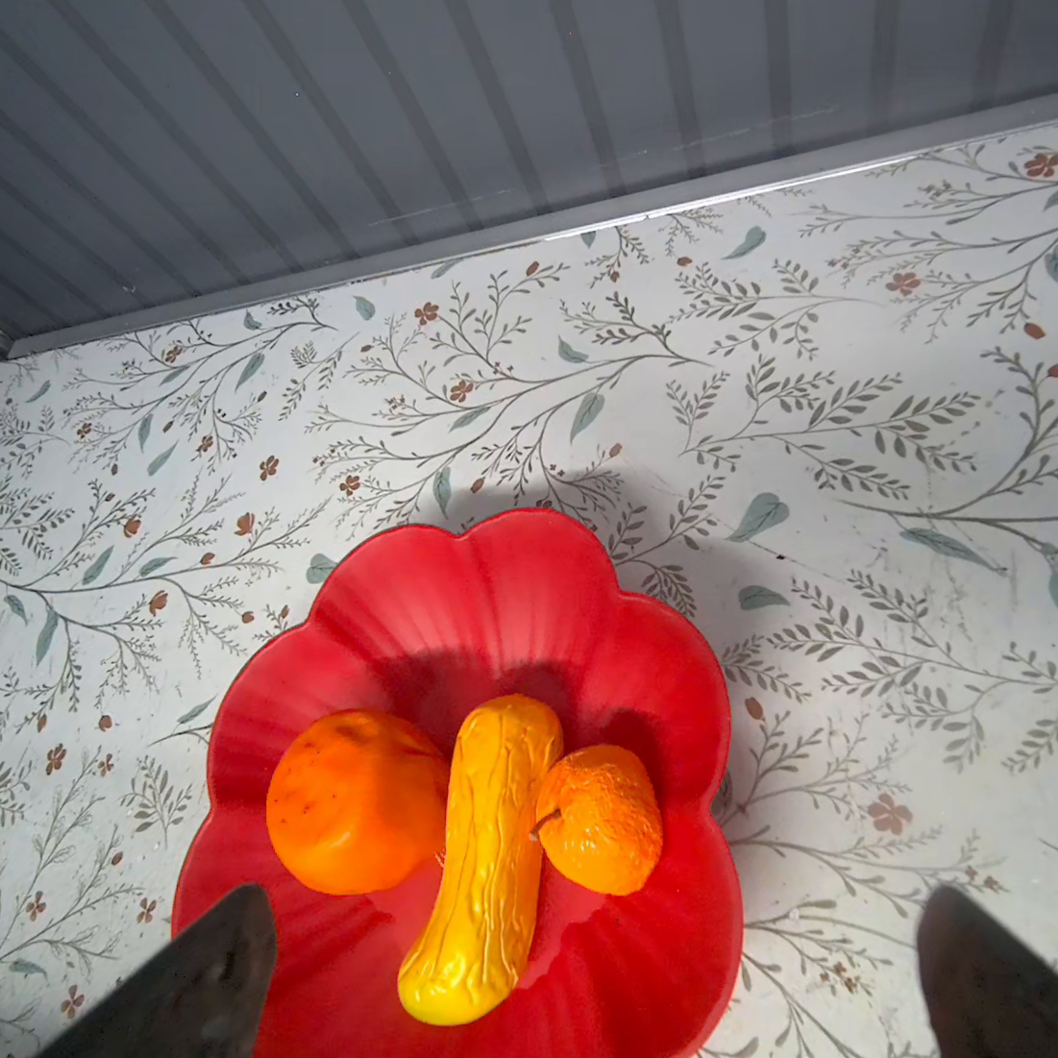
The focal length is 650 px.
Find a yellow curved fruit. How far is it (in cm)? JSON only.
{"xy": [468, 959], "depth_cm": 24.2}
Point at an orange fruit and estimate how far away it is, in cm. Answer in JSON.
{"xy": [358, 778], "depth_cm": 25.6}
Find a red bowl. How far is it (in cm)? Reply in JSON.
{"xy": [449, 623], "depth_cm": 32.5}
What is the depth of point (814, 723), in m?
0.275
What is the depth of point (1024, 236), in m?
0.326
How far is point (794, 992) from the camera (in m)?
0.244
